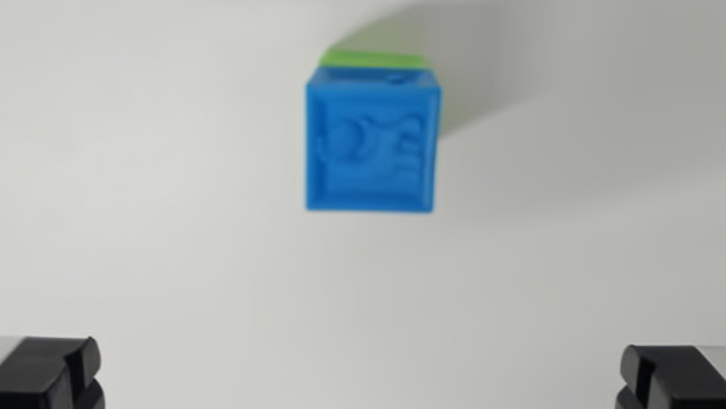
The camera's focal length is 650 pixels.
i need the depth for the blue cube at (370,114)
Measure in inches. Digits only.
10.4
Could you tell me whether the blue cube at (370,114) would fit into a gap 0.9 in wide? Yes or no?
no
